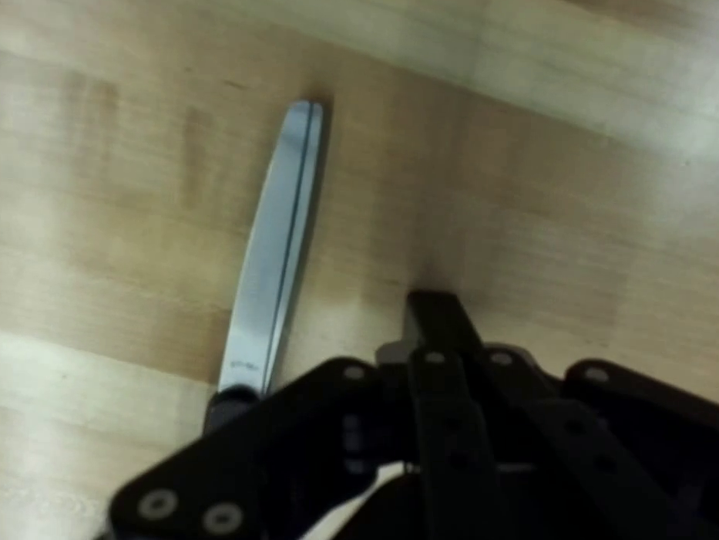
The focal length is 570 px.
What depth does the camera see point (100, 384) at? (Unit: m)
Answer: 0.171 metres
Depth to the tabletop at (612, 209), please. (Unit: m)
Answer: 0.163 metres
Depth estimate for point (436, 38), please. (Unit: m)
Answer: 0.146 metres
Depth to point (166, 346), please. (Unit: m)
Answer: 0.168 metres
